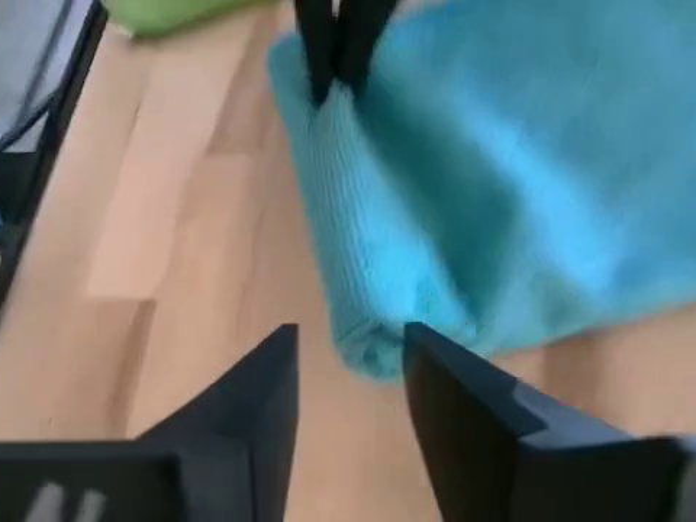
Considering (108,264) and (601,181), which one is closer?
(601,181)

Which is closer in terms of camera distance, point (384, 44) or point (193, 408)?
point (193, 408)

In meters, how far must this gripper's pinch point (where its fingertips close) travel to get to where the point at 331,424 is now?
0.055

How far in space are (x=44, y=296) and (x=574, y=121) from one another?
0.755ft

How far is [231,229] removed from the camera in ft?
0.631

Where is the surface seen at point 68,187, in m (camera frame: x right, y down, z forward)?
(-0.145, -0.038, 0.232)

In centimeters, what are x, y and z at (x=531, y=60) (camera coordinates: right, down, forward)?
(6.2, -6.9, 16.8)

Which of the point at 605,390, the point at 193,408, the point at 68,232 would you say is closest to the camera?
the point at 193,408

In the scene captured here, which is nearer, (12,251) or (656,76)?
(656,76)

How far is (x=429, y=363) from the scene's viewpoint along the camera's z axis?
0.089 meters

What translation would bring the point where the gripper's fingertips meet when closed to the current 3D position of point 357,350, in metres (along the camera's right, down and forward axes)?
(0.002, 0.004, 0.013)

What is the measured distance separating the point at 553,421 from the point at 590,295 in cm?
8.1

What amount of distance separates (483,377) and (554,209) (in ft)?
0.274

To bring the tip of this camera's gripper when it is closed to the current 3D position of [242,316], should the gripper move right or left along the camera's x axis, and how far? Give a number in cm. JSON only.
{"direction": "left", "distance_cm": 4.1}

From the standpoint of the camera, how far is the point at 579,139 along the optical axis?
155 millimetres

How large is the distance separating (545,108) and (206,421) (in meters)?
0.149

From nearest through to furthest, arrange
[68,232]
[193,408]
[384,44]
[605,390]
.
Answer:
[193,408], [605,390], [384,44], [68,232]

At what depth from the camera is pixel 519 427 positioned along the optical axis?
2.50 inches

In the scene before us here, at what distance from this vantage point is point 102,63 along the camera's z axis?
0.862 feet

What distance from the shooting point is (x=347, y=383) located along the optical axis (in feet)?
0.511

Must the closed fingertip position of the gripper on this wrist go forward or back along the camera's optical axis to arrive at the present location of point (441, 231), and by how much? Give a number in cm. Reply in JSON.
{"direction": "forward", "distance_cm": 3.9}

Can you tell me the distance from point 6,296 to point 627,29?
28.3cm

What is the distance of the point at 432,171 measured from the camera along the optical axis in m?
0.157

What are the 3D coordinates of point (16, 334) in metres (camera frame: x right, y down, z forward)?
(-0.155, 0.034, 0.206)

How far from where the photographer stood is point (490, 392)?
74mm

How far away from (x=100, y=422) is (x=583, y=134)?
0.661 feet

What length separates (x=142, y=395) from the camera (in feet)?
0.576
